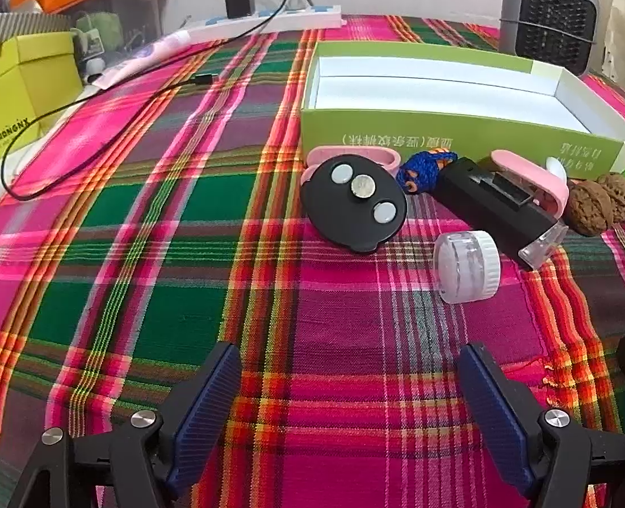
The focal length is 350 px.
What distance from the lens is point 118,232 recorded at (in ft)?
0.574

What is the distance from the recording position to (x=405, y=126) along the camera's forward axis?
16.5 cm

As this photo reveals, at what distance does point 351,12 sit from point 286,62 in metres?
0.355

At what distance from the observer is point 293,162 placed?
0.196 m

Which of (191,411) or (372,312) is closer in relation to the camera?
(191,411)

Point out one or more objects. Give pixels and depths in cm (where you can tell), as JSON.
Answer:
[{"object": "pink clip", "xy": [530, 177], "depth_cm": 14.6}, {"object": "white round jar", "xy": [466, 266], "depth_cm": 11.3}, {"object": "blue cord", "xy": [425, 168]}]

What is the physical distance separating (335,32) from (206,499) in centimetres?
50.2

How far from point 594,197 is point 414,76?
0.200 meters

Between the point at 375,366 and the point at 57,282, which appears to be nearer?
the point at 375,366

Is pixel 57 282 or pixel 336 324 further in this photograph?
pixel 57 282

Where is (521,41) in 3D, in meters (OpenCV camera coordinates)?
(0.215, -0.229, 0.272)

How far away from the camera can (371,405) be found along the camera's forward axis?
10.7cm

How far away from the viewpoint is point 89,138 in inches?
10.32

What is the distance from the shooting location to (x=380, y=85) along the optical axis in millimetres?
264

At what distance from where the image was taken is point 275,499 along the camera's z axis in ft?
0.291

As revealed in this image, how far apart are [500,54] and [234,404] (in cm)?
33.4

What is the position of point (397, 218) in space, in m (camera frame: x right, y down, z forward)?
(0.036, -0.015, 0.145)

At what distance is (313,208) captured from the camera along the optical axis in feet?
0.498
